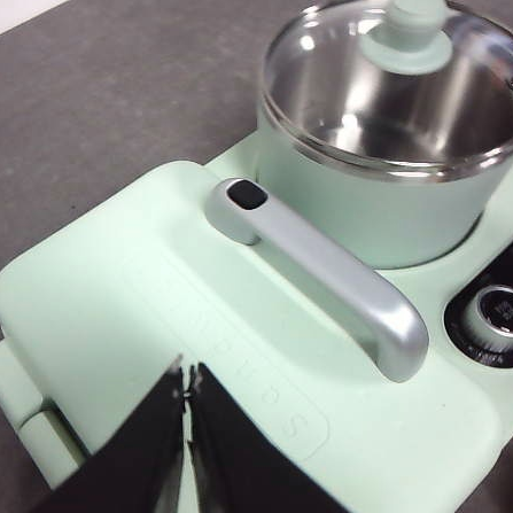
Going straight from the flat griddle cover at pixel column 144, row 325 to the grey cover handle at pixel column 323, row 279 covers 99 millimeters.
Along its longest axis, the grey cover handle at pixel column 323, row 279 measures 138 millimeters.
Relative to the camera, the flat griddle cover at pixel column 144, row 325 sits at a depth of 287 millimeters.
